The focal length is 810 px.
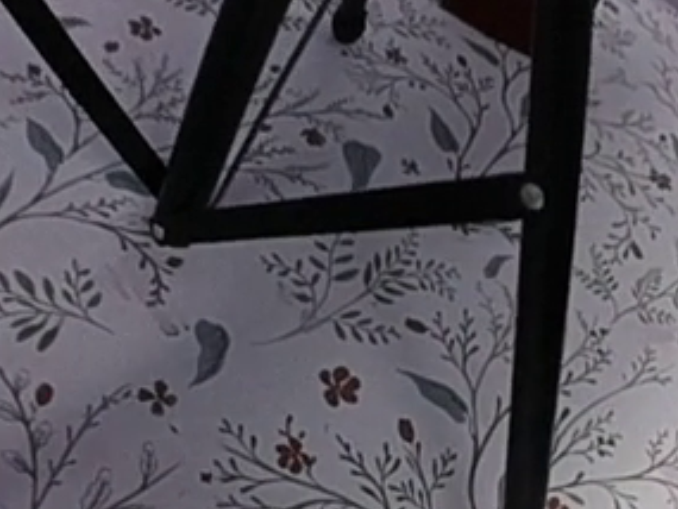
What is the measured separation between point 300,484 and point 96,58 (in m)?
0.210

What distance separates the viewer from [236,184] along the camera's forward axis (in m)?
0.342

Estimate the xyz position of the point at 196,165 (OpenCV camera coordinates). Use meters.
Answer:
(-0.047, -0.029, 0.263)

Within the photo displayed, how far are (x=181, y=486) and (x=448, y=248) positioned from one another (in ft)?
0.559

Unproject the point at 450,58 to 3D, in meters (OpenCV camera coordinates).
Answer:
(0.065, -0.116, 0.465)

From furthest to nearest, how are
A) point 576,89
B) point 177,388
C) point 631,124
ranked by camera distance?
point 631,124 > point 177,388 > point 576,89

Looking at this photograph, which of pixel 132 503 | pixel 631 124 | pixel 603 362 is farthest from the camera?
pixel 631 124

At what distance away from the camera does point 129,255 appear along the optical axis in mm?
300

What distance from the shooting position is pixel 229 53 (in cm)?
23.3

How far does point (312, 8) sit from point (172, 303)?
0.721 feet

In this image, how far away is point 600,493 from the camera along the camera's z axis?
12.14 inches

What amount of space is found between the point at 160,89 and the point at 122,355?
0.453ft

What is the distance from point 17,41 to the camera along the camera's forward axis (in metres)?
0.343

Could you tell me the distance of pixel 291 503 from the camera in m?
0.263

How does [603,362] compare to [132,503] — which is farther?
[603,362]

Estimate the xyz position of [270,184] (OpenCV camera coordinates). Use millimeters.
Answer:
(-30, -30, 349)

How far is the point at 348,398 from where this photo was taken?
297 millimetres

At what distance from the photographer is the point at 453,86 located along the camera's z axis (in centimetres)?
44.8

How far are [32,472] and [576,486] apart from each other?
0.668ft

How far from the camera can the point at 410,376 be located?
0.314 meters

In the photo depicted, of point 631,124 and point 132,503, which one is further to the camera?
point 631,124

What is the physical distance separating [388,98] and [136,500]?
0.826ft

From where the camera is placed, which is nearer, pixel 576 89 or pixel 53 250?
pixel 576 89
